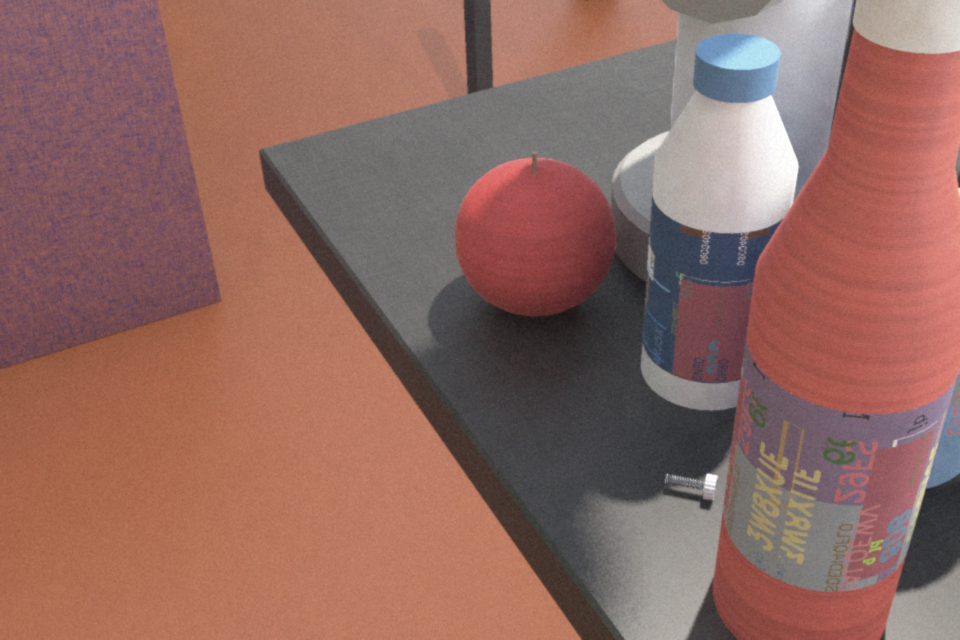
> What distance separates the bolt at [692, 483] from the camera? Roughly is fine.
0.45 m
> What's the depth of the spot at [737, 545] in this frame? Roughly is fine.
0.38 m
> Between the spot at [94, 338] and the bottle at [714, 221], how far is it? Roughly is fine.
1.58 m
